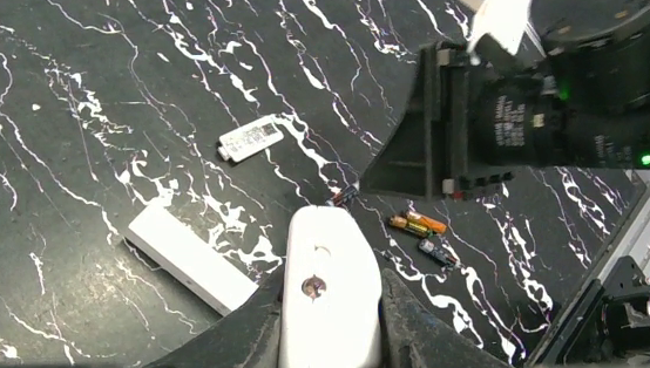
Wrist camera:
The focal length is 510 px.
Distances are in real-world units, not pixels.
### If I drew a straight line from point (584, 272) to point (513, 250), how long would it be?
11.4 cm.

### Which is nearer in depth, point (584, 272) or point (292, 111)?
Point (292, 111).

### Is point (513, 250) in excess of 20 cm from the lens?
Yes.

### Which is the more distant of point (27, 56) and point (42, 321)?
Point (27, 56).

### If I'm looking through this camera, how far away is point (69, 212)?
34.0 cm.

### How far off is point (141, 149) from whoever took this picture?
37.8 cm.

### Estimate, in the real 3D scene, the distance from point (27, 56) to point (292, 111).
20.2 cm.

